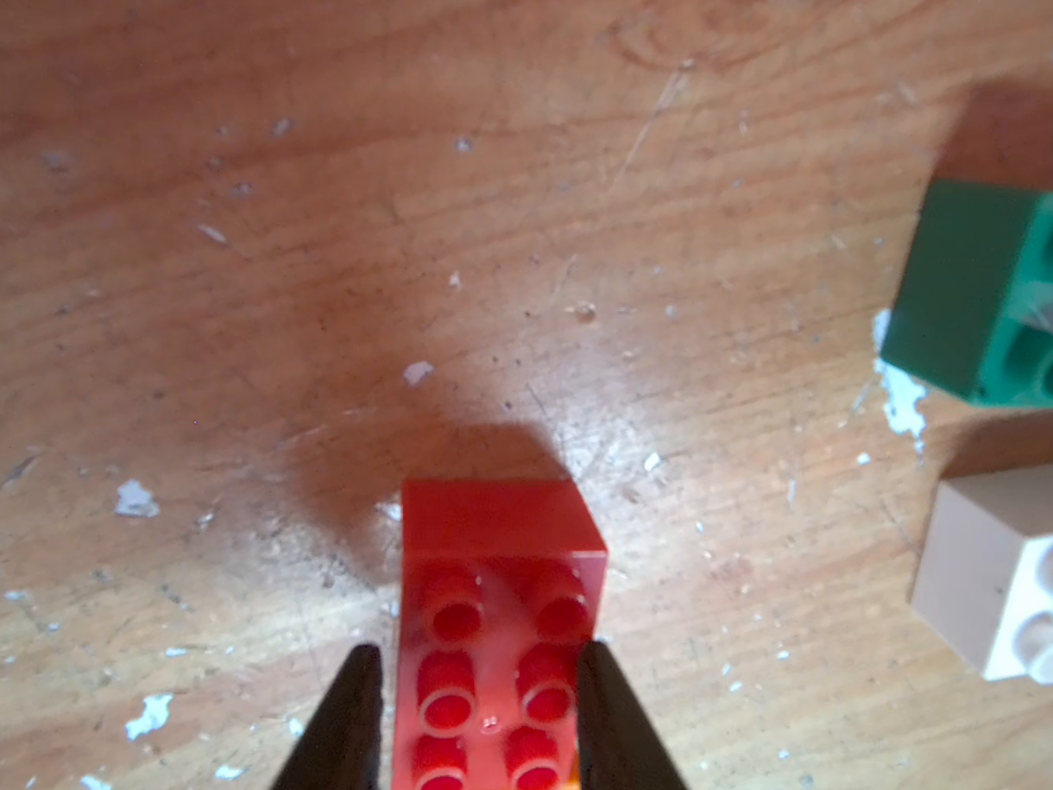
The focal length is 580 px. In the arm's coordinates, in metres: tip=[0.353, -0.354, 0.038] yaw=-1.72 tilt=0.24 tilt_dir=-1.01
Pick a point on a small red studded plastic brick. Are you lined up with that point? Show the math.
Small red studded plastic brick: at (495, 633)
Spot straight below the gripper: (478, 675)
Offset right in the image ≈ 0.002 m
Offset up in the image ≈ 0.010 m
Image right, in the arm's axes = (cos(yaw), sin(yaw)) = (cos(-1.72), sin(-1.72)) = (-0.149, -0.989)
Image up, in the arm's axes = (-sin(yaw), cos(yaw)) = (0.989, -0.149)
Move = offset right × image right + offset up × image up = 0.002 × (-0.149, -0.989) + 0.010 × (0.989, -0.149) = (0.010, -0.003) m
Target = tip + move = (0.353, -0.354) + (0.010, -0.003) = (0.363, -0.357) m
Distance to move = √(0.010² + (-0.003)²) = 0.010 m
Lined up (within 0.02 m)? 0.010 < 0.02, so yes
